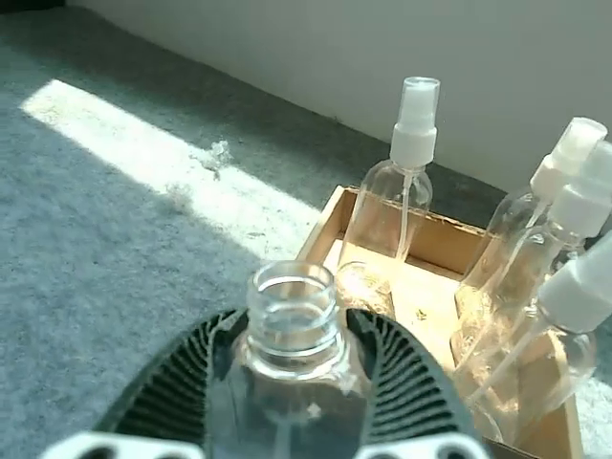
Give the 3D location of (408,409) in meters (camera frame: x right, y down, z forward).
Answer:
(0.018, 0.035, 0.085)

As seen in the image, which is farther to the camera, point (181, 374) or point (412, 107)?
point (412, 107)

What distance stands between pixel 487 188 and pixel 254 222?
0.788ft

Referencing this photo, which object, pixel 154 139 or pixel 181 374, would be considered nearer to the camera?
pixel 181 374

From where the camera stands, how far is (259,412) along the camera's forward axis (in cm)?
10.0

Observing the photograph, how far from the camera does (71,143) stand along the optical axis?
36.1cm

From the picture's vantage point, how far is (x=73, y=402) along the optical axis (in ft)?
0.666

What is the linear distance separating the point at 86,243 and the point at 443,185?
309 mm

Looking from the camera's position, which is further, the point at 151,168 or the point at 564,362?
the point at 151,168

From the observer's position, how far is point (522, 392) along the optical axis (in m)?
0.183

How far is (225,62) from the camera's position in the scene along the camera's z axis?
0.529 metres

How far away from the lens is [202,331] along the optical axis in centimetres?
10.5

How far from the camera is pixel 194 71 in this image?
518mm

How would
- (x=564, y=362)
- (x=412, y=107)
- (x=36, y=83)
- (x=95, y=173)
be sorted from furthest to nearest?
1. (x=36, y=83)
2. (x=95, y=173)
3. (x=412, y=107)
4. (x=564, y=362)

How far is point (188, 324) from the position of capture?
9.69 inches

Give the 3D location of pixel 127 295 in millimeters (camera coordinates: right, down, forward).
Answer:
(-112, 38, 255)

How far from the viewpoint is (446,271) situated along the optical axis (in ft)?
1.059

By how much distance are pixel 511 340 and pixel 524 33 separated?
288 mm

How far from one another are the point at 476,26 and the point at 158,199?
0.303m

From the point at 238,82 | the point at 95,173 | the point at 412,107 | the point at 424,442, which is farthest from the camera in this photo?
the point at 238,82

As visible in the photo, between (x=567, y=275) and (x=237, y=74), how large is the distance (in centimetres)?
46.7

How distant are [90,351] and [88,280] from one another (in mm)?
51

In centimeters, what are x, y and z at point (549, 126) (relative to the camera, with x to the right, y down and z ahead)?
(20.4, -9.1, 38.2)
